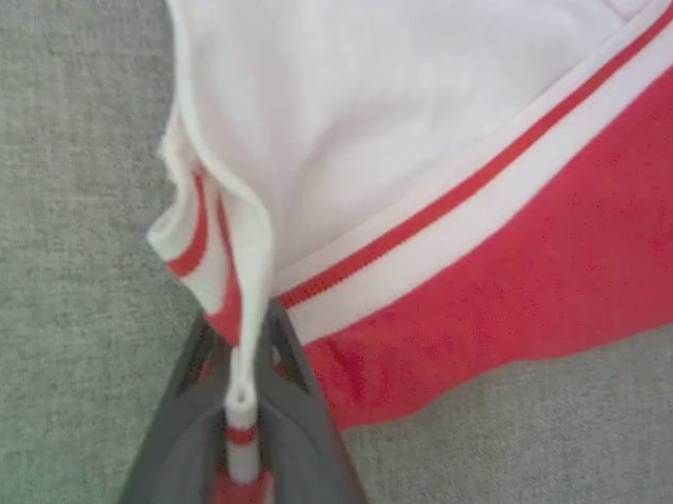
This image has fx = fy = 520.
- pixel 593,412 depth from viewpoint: 135 mm
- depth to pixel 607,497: 138 mm
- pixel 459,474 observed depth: 119 mm
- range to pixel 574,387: 134 mm
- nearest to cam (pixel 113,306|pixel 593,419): pixel 113,306
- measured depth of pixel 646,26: 134 mm
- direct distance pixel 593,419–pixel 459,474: 40 mm
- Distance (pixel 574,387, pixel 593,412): 9 mm
